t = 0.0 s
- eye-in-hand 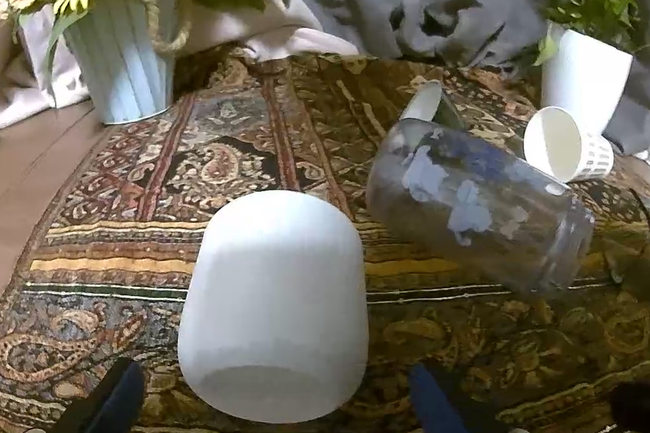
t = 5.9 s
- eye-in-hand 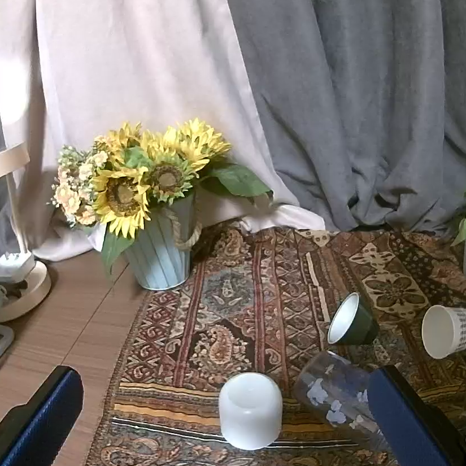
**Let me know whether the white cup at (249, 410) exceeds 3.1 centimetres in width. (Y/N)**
Y

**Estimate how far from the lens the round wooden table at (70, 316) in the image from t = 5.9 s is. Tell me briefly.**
55.2 centimetres.

